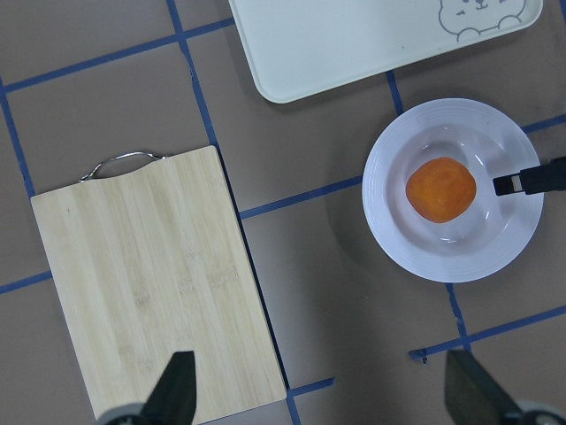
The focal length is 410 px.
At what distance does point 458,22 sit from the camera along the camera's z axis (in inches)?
20.49

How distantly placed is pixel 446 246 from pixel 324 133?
0.209 meters

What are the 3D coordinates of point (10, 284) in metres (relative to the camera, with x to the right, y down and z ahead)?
(-0.353, 0.090, 0.524)

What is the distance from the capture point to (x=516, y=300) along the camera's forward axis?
53.2 cm

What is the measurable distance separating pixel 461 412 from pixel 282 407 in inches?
17.39

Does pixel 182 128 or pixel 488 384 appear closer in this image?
pixel 488 384

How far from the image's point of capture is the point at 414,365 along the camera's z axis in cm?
53.2

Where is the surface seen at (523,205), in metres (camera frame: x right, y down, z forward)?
(0.292, -0.010, 0.504)

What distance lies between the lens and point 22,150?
0.520 metres

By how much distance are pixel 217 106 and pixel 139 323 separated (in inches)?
11.49

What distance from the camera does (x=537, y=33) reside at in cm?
52.4

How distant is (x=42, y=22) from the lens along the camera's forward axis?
518 millimetres

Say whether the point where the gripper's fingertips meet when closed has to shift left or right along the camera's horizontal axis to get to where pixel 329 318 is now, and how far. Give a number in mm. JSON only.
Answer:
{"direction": "right", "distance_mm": 44}

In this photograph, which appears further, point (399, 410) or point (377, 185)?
point (399, 410)

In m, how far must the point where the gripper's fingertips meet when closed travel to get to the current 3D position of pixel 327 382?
0.406

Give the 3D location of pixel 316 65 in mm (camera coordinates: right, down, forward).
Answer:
(39, -188, 519)

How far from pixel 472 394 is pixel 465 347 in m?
0.459

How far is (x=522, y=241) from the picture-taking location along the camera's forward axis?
50.1cm

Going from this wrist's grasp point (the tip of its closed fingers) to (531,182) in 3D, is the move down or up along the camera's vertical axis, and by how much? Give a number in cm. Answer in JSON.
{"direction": "up", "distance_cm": 9.0}

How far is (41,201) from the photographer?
517 mm

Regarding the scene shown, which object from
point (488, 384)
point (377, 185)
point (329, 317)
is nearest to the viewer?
point (488, 384)

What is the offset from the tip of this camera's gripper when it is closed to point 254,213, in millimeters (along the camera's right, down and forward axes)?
(-52, -58, 365)

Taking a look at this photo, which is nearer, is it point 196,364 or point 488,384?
point 488,384

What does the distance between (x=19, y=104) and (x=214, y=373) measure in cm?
42.1

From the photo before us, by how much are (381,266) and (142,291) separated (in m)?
0.306

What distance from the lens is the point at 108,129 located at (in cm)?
52.1

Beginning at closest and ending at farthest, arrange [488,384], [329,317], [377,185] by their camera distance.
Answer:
[488,384] < [377,185] < [329,317]
